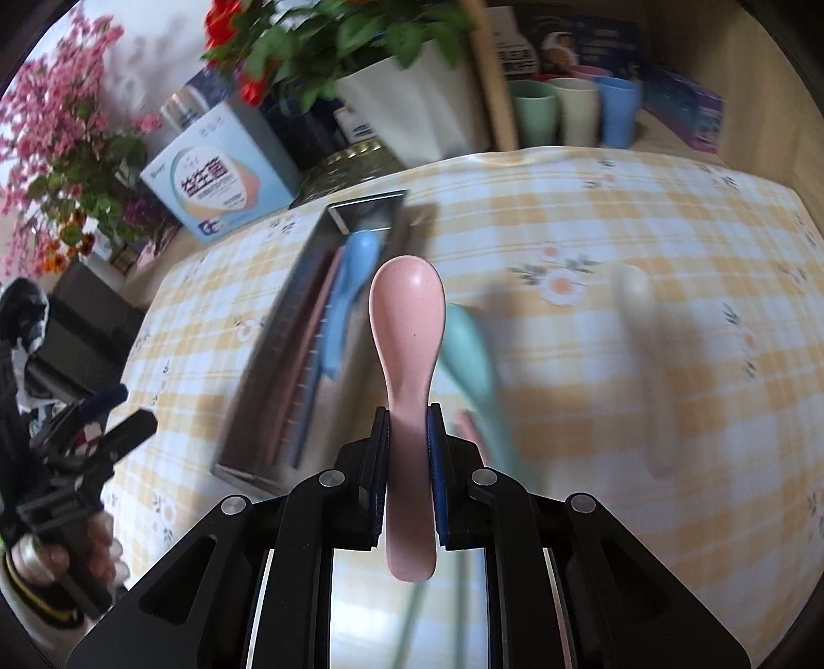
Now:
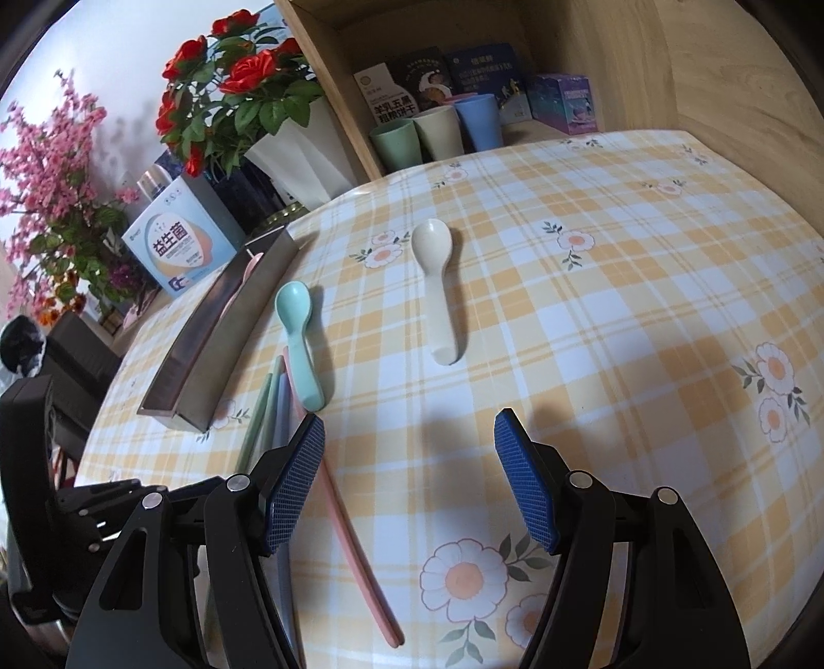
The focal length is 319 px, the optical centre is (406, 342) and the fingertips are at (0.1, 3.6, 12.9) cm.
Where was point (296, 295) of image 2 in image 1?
[464, 335]
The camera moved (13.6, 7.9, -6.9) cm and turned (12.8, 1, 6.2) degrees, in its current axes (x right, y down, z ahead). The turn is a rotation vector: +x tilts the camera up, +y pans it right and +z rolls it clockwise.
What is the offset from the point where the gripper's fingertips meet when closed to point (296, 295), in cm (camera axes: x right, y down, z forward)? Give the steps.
Same point in image 1: (464, 335)
Lens distortion: small
With the camera's turn undone = (464, 335) rotated by (-12.8, -1, -6.2) degrees = (462, 401)
Shift in x = 462 - 296 = 166 px
Pixels from centre = 462 - 406 = 56 px
Depth = (focal length · move right - pixels from centre · move ahead) / shift = (319 · 13.6 - 56 · (-6.9)) / 166 = (4338.4 - (-386.4)) / 166 = 4724.8 / 166 = 28.5 cm
Right of the camera ≈ -10.3 cm
Down from the camera ≈ -4.4 cm
From the fingertips = (right, down, depth) - fingertips = (-10.3, -4.4, 28.5) - (0.1, 3.6, 12.9) = (-10.4, -8.0, 15.6) cm
Between the fingers? no
